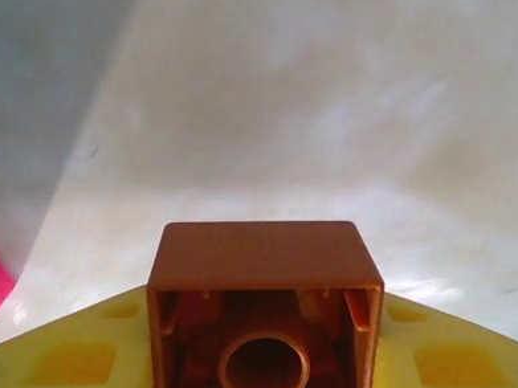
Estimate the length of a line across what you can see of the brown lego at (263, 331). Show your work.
Physical size ≈ 3.1 cm
Opposite edges: (151, 331), (378, 331)
Size in the image = 378 - 151 = 227 px
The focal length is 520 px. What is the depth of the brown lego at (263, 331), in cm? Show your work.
Distance = focal length * physical size / size in the image = 520 * 3.1 / 227 = 7.1 cm
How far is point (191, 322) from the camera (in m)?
0.078
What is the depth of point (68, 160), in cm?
14.3
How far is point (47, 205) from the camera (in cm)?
14.4
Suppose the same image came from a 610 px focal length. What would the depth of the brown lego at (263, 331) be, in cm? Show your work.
Distance = focal length * physical size / size in the image = 610 * 3.1 / 227 = 8.3 cm
